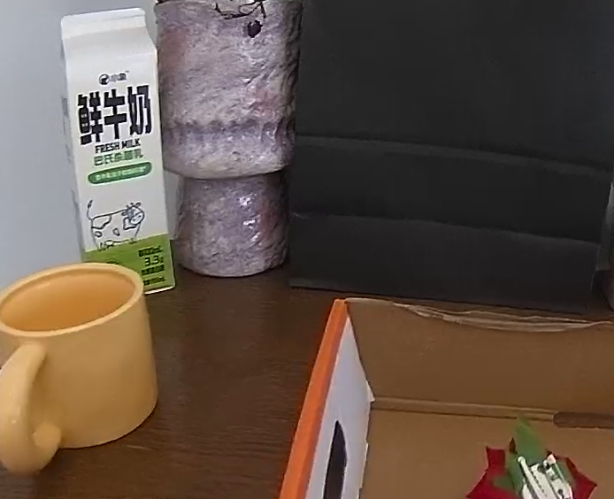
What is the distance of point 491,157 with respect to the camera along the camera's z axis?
50.7cm

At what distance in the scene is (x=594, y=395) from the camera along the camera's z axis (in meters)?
0.369

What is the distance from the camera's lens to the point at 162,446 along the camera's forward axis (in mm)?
364

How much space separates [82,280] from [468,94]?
314 mm

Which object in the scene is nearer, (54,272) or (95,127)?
(54,272)

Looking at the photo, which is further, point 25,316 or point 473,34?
point 473,34

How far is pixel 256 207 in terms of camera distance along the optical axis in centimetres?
57.6

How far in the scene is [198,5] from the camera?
495mm

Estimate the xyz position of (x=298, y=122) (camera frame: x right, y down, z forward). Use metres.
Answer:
(-0.008, -0.104, 0.534)

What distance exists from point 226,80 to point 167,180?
127 millimetres

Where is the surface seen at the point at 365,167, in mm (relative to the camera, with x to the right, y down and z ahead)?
(46, -67, 533)

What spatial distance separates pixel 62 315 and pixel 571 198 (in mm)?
389

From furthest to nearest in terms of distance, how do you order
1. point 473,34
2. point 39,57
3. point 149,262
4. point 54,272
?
point 39,57, point 149,262, point 473,34, point 54,272

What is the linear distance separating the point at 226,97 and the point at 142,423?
0.264m

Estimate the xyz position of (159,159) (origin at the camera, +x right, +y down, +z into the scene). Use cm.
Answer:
(-12.0, -7.5, 52.7)

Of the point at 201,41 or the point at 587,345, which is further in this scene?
the point at 201,41

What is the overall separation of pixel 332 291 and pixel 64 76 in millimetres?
287

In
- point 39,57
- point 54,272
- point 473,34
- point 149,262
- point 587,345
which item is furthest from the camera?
point 39,57

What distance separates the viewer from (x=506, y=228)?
521 mm

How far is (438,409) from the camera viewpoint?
38.5 cm

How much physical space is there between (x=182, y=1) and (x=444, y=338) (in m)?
0.335

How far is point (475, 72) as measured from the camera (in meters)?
0.491

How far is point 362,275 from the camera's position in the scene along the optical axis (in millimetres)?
559
